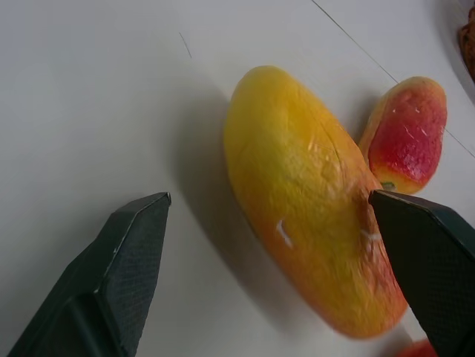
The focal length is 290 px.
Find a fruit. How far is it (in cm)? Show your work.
Position in the image: (312, 193)
Opposite edges: (241, 78), (388, 329)
Size in the image = sqrt((388 - 241)**2 + (329 - 78)**2) = 291 px
True size ~ 9.8 cm
Distance from the camera = focal length * true size / size in the image = 290 * 9.8 / 291 = 9.8 cm
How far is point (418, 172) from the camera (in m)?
0.17
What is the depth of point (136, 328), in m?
0.07
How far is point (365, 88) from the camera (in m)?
0.20
